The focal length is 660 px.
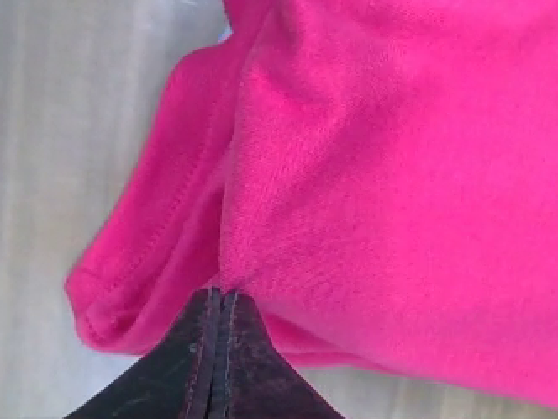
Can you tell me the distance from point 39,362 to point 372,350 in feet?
0.392

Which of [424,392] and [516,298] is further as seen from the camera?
[424,392]

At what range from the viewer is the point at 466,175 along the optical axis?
0.178 meters

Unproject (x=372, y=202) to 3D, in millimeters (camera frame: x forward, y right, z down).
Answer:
(166, 23, -2)

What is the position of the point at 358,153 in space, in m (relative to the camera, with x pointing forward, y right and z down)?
(0.164, 0.020, -0.014)

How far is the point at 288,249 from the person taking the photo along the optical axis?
0.511ft

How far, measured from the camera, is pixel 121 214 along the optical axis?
209 mm

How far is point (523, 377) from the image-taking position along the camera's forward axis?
195 mm

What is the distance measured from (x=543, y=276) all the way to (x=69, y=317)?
0.499 feet

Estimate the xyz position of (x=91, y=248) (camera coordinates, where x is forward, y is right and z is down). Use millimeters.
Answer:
(212, -61, 13)

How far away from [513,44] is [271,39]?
66mm

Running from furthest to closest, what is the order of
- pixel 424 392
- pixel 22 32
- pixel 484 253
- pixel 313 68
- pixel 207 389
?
pixel 424 392 → pixel 22 32 → pixel 484 253 → pixel 313 68 → pixel 207 389

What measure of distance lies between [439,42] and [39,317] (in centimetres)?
15.5

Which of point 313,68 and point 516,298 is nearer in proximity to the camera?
point 313,68

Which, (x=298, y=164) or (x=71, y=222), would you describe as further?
(x=71, y=222)

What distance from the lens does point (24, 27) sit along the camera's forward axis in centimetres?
20.9

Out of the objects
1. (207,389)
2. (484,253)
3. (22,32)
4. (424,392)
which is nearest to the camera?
(207,389)

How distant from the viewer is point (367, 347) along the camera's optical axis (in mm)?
173

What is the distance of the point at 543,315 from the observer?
192 mm

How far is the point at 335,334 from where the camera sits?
168 millimetres

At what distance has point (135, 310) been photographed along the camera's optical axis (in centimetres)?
20.7

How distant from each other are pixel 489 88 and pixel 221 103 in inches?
2.97

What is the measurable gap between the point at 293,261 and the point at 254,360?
0.190 ft
